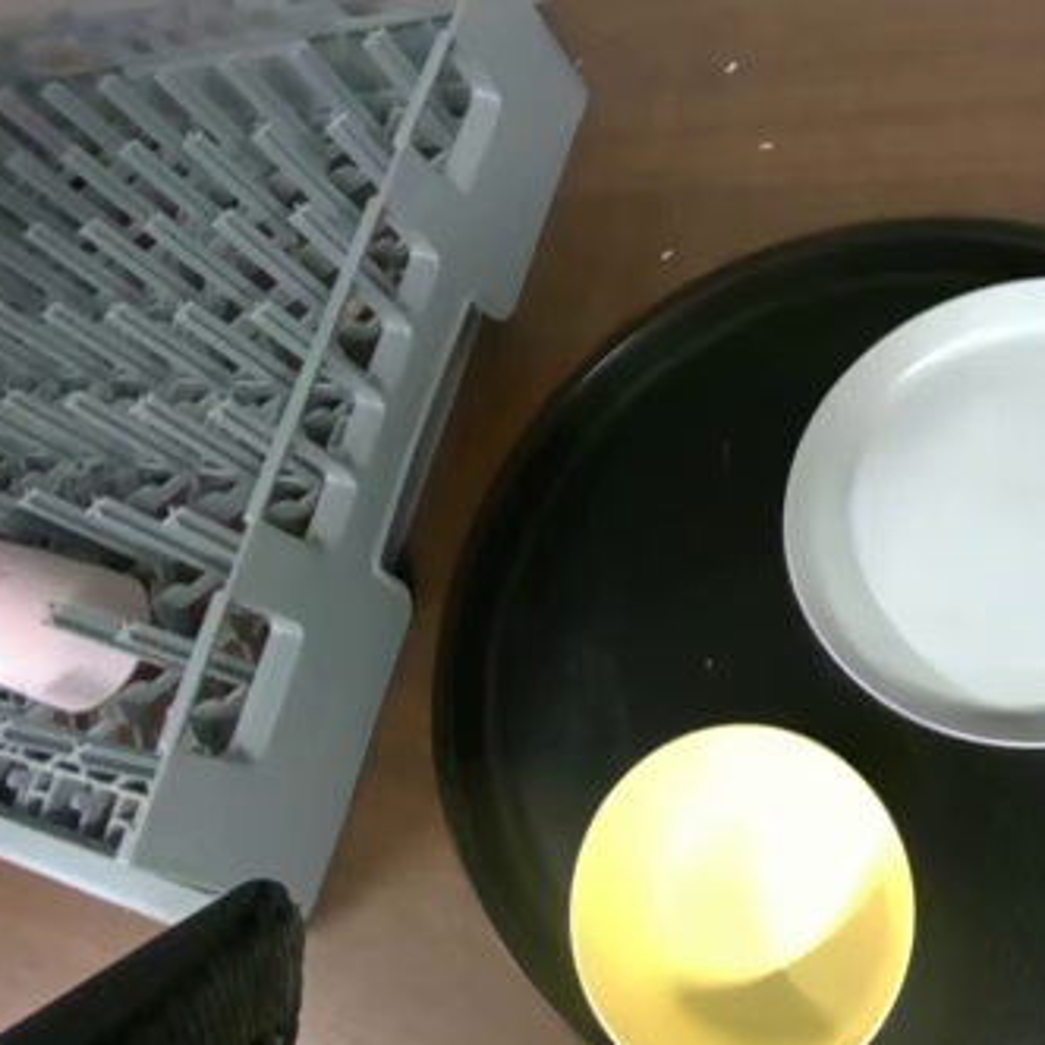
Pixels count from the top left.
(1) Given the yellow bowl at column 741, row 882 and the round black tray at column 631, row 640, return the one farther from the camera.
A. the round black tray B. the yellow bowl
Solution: A. the round black tray
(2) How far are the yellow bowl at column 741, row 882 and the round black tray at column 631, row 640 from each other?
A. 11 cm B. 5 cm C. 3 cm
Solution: A. 11 cm
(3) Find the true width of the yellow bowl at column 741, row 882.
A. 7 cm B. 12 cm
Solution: B. 12 cm
